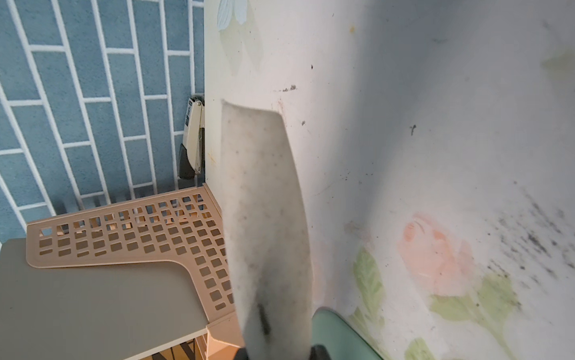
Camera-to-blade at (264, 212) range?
approx. 7.4 cm
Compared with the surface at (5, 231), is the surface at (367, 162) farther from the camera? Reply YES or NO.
NO
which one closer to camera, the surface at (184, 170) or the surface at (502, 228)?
the surface at (502, 228)
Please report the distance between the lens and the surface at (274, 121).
approx. 7.7 cm
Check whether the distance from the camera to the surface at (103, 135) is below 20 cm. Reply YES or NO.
NO
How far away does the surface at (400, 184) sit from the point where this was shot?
approx. 18.2 cm
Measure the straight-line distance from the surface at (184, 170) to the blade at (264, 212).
approx. 48.1 cm
